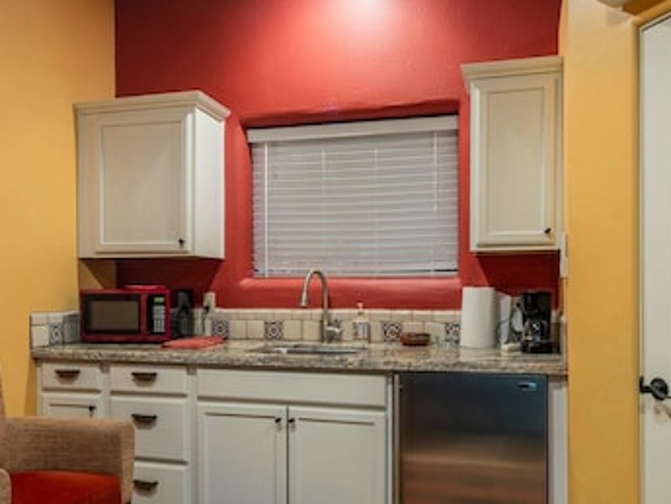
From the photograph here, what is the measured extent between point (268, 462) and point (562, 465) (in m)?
1.24

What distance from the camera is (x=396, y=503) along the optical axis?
225 centimetres

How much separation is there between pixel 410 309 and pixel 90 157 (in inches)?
78.1

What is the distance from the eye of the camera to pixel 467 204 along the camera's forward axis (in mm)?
2998

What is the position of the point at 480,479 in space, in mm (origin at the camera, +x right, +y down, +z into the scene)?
(574, 897, 2141)

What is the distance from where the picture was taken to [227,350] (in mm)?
2740

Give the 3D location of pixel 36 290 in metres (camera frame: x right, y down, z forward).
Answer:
(-1.54, 0.20, 2.87)

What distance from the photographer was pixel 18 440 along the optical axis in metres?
2.30

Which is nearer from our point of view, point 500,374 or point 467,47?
point 500,374

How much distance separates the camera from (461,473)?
2.16 metres

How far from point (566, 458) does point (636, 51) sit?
1432 millimetres

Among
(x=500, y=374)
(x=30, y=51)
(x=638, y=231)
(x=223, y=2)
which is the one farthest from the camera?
(x=223, y=2)

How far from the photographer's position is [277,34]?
131 inches

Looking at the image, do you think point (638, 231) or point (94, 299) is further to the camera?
point (94, 299)

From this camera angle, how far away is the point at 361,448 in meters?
2.35

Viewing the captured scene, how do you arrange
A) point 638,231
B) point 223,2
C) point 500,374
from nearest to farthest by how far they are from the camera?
point 638,231
point 500,374
point 223,2

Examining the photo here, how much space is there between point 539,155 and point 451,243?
717 millimetres

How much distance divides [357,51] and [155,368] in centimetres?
201

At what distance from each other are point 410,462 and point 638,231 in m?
1.22

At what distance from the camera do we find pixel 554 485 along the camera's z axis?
2068 millimetres

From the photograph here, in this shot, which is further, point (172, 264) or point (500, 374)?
point (172, 264)

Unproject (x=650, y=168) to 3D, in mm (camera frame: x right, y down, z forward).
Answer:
(985, -254, 1755)

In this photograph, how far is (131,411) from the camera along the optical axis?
2639 millimetres
